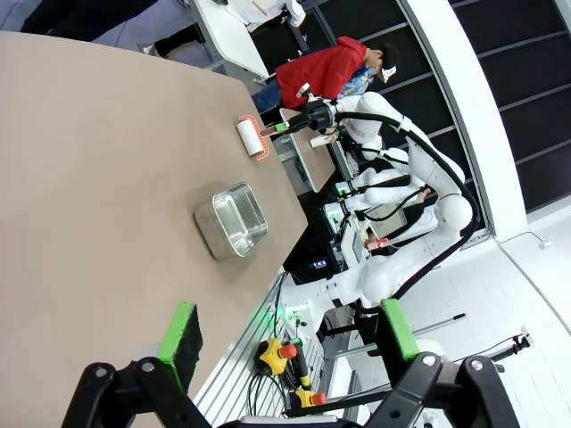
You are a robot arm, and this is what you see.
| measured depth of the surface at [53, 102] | 34.7 cm |
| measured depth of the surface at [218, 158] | 74.7 cm |
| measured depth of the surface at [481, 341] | 272.2 cm |
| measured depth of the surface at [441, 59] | 367.4 cm |
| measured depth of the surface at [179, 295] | 47.1 cm |
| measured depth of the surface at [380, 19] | 379.7 cm |
